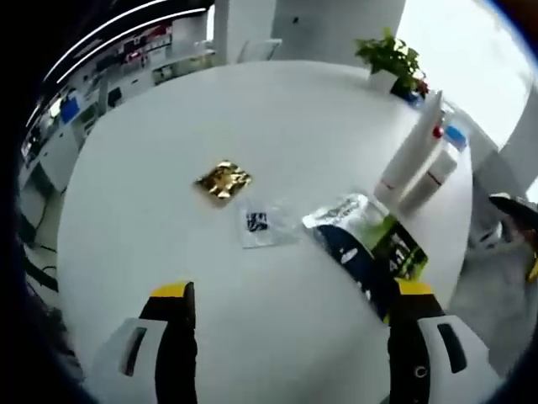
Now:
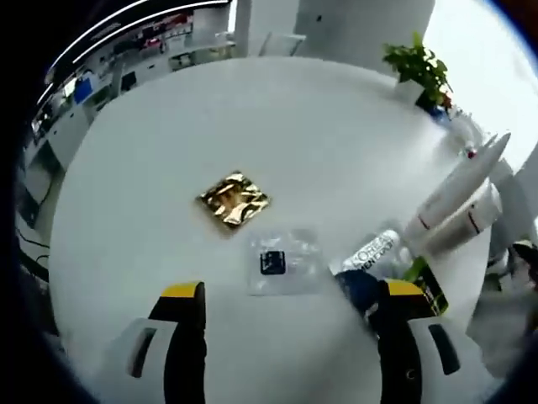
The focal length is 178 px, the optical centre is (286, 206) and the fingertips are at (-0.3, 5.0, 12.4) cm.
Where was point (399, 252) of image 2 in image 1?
[367, 210]
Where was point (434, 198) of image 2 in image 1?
[393, 162]
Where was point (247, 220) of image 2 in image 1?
[235, 194]
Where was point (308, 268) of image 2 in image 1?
[286, 224]
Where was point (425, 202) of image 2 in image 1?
[387, 167]
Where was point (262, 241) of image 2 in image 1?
[247, 207]
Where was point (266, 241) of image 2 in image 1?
[251, 207]
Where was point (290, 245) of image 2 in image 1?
[270, 209]
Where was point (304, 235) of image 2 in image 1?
[282, 201]
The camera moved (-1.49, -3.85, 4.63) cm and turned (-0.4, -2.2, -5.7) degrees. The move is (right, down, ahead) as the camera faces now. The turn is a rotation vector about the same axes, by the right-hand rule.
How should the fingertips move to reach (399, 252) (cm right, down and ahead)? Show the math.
Match in image 1: (367, 210)
Lens distortion: too large to triangulate
Depth ≈ 17.6 cm
Right of the camera ≈ 13.5 cm
Down from the camera ≈ 5.4 cm
Offset = (right, down, depth) - fingertips = (13.5, 5.4, 17.6) - (-0.3, 5.0, 12.4) = (13.8, 0.4, 5.2) cm
Between the fingers? no
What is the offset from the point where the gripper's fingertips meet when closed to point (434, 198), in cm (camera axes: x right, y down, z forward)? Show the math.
Match in image 1: (393, 162)
Lens distortion: too large to triangulate
Depth ≈ 15.2 cm
Right of the camera ≈ 17.1 cm
Down from the camera ≈ -1.0 cm
Offset = (right, down, depth) - fingertips = (17.1, -1.0, 15.2) - (-0.3, 5.0, 12.4) = (17.4, -6.0, 2.8) cm
Between the fingers? no
